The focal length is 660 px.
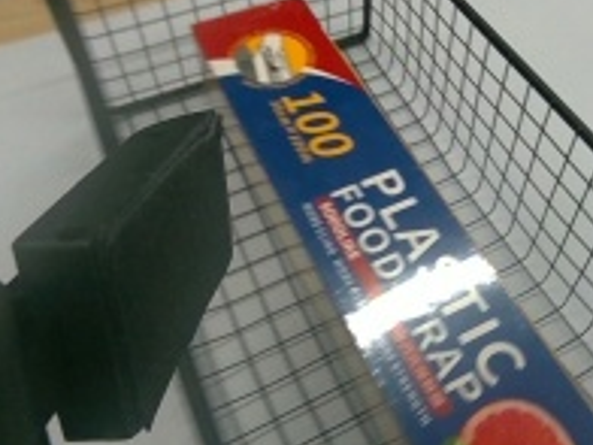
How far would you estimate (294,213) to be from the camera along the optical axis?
8.92 inches

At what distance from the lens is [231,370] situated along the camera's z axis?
259 millimetres

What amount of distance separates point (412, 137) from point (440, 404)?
165mm

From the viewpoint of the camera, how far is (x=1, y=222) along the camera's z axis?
1.026 ft

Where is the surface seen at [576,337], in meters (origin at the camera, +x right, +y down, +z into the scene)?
(0.109, 0.046, 0.247)

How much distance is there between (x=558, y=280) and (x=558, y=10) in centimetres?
19.0

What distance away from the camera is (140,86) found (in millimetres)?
352

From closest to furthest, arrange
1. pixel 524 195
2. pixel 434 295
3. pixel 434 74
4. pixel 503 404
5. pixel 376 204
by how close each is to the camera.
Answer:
1. pixel 503 404
2. pixel 434 295
3. pixel 376 204
4. pixel 524 195
5. pixel 434 74

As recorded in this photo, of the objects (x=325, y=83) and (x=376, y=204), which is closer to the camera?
(x=376, y=204)

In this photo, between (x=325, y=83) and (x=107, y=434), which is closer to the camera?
(x=107, y=434)

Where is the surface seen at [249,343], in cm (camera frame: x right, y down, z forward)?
(-1.6, 4.6, 26.4)

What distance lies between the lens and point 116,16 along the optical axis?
0.389 meters

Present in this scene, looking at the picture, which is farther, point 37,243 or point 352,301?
point 352,301

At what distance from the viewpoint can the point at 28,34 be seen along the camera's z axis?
1.330 ft

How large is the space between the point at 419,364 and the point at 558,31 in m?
0.254

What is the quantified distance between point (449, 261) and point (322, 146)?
0.066 meters

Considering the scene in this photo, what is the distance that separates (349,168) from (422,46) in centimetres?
13.4

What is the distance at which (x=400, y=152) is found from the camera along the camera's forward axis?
23.6 cm

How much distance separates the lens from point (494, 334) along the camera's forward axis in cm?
19.0

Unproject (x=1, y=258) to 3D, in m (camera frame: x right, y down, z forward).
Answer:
(-0.119, 0.014, 0.302)

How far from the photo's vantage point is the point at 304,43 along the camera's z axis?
275mm

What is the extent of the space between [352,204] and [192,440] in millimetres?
102

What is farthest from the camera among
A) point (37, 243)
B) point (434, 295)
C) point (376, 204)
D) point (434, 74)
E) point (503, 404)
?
point (434, 74)
